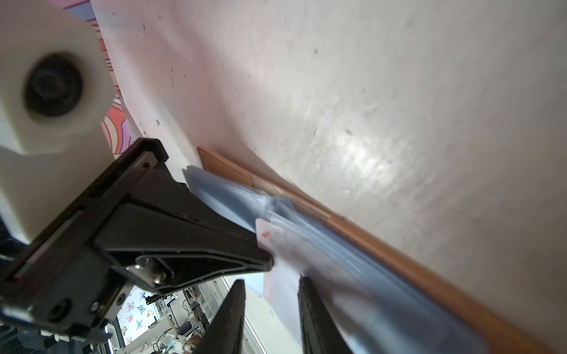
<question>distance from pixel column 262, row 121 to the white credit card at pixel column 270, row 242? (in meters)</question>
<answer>Close to 0.057m.</answer>
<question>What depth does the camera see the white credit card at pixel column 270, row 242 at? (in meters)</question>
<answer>The white credit card at pixel column 270, row 242 sits about 0.103m away.</answer>
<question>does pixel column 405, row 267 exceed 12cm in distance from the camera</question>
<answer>No.</answer>
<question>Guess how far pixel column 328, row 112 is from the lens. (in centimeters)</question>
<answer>Approximately 6.0cm.</answer>
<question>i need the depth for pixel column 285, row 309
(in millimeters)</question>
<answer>The depth is 124mm.</answer>
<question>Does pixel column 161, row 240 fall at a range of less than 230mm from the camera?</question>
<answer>Yes.</answer>
